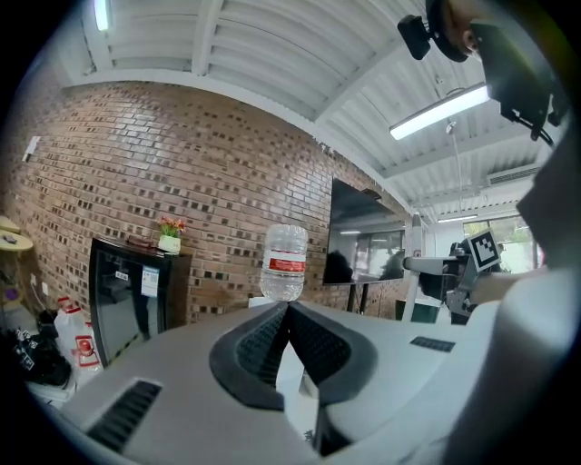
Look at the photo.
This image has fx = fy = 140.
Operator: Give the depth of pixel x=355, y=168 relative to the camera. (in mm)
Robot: 1856 millimeters
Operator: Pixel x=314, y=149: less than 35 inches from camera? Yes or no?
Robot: No
